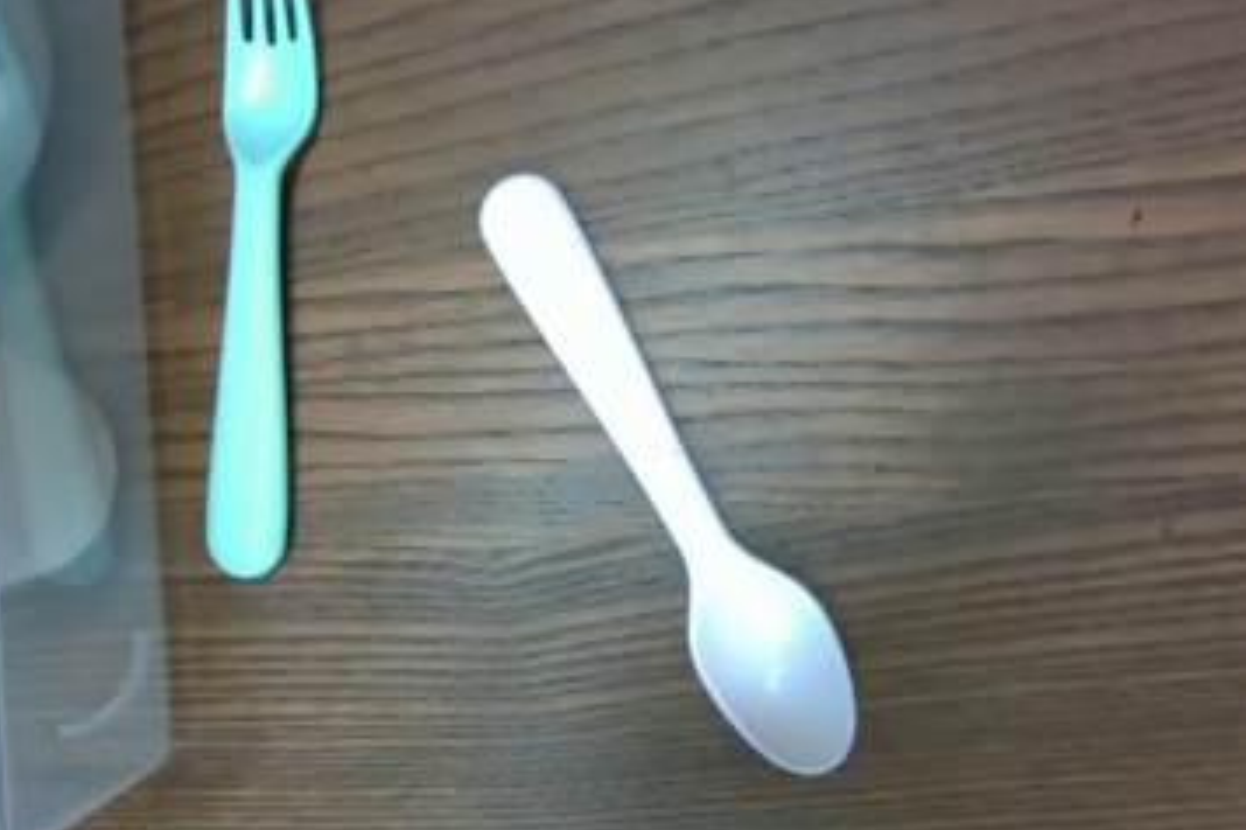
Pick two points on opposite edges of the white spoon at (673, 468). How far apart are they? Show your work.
True size ≈ 15.8 cm
Endpoints: (528, 176), (825, 771)
Apparent size = sqrt((825 - 528)^2 + (771 - 176)^2) = 665 px
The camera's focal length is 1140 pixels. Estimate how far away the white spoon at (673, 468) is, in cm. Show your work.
Distance from the camera = focal length * true size / apparent size = 1140 * 15.8 / 665 = 27.1 cm
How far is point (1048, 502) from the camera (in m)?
0.26
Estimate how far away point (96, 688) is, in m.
0.29
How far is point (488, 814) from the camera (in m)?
0.29
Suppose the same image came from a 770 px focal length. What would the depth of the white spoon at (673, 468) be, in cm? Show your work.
Distance from the camera = focal length * true size / apparent size = 770 * 15.8 / 665 = 18.3 cm
